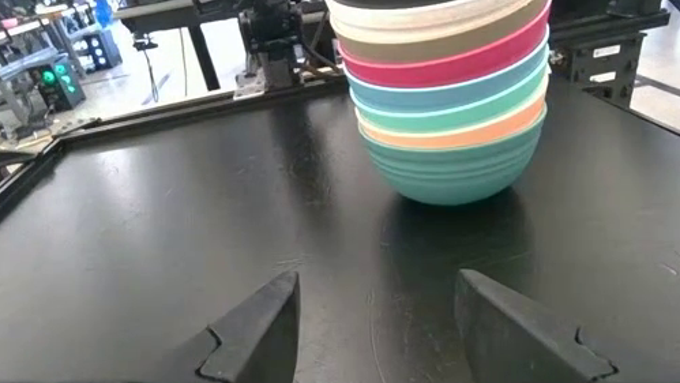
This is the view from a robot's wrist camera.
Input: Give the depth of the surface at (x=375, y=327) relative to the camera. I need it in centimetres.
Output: 27.5 cm
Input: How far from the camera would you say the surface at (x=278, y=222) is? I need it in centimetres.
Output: 40.3 cm
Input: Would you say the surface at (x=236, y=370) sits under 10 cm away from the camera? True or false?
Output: true
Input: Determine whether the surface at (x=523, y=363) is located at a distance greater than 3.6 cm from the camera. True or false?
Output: true
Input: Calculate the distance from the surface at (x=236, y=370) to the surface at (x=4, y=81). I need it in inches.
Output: 205.6 in
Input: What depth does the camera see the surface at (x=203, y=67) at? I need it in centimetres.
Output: 194.1 cm
